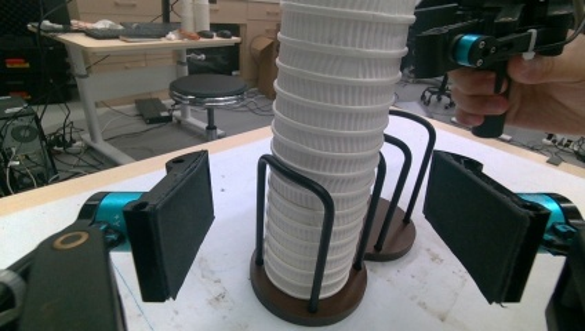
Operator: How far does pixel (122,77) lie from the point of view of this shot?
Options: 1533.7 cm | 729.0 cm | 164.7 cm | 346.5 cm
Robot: 164.7 cm
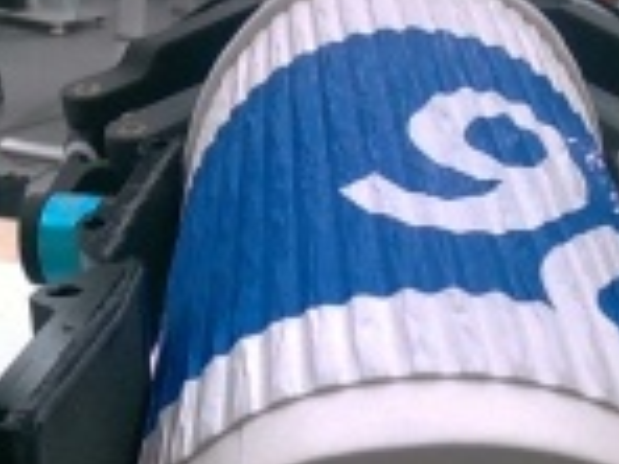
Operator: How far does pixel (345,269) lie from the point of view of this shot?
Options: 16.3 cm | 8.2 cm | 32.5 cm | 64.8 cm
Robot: 8.2 cm
